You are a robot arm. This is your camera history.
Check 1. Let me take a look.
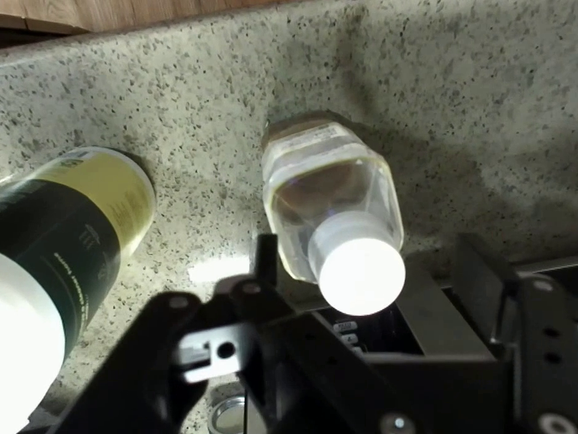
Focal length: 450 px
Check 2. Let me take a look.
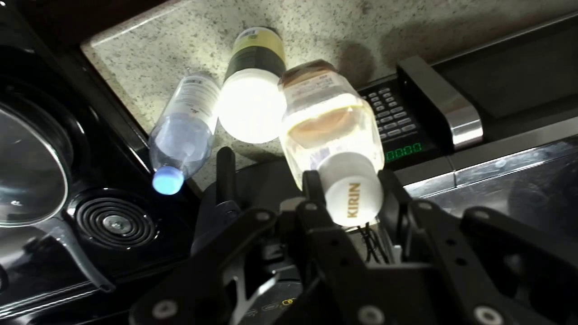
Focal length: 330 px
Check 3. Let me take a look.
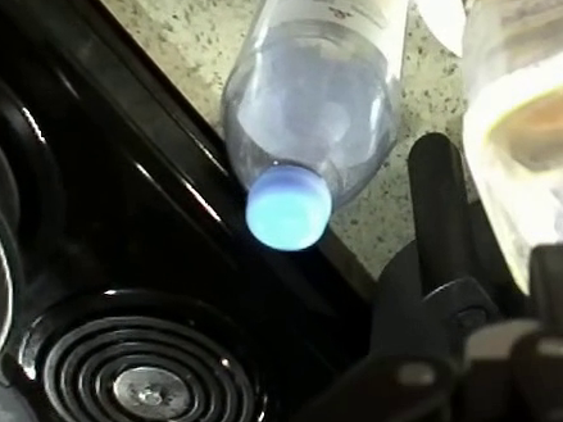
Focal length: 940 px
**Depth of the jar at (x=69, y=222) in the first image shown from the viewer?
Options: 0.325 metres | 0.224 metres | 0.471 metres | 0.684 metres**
0.224 metres

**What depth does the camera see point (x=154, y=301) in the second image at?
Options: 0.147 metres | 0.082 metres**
0.082 metres

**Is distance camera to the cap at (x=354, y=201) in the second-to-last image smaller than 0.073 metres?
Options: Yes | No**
No

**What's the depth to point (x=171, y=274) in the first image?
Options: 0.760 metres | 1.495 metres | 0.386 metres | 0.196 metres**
0.386 metres

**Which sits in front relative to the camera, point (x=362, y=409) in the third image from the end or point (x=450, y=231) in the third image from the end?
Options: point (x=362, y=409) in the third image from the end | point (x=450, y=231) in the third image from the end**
point (x=362, y=409) in the third image from the end

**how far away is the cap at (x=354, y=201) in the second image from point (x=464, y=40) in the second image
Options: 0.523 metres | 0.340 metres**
0.523 metres

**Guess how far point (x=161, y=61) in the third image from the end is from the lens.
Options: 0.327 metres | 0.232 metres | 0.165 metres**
0.327 metres

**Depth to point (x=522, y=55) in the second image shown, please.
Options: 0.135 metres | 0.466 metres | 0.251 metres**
0.466 metres

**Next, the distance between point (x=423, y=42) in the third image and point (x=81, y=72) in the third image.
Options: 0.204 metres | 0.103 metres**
0.204 metres

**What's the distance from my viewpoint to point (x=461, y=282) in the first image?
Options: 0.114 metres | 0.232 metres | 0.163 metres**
0.163 metres

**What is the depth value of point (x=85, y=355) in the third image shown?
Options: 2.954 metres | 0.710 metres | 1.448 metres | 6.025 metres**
0.710 metres

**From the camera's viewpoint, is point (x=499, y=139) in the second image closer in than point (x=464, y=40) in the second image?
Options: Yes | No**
Yes

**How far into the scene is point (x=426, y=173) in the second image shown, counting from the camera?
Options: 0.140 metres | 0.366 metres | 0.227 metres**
0.366 metres

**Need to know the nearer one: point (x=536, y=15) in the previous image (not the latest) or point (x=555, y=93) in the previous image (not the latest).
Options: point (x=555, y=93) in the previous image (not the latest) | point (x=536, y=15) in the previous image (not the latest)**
point (x=555, y=93) in the previous image (not the latest)

